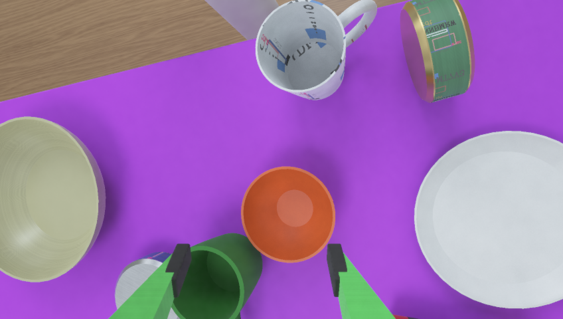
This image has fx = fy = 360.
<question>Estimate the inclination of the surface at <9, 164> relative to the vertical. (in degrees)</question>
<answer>43°.</answer>
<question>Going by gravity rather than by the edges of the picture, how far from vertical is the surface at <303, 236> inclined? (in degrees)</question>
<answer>43°.</answer>
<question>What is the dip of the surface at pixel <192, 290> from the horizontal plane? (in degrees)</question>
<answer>86°.</answer>
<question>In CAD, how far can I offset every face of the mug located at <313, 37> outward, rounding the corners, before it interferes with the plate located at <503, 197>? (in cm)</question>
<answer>11 centimeters.</answer>
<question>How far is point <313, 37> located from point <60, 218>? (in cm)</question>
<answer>37 centimeters.</answer>
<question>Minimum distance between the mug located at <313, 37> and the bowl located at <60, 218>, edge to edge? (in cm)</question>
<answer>22 centimeters.</answer>
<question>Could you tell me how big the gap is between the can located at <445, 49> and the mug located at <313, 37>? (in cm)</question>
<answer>2 centimeters.</answer>
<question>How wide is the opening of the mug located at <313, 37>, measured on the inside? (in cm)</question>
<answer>7 centimeters.</answer>
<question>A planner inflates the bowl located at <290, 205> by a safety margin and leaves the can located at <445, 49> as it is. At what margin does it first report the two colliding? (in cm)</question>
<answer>11 centimeters.</answer>
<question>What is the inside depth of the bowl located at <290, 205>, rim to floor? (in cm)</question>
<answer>4 centimeters.</answer>
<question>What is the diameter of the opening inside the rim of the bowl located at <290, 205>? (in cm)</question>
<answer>9 centimeters.</answer>
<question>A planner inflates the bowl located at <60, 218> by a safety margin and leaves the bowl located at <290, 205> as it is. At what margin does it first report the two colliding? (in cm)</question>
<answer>15 centimeters.</answer>
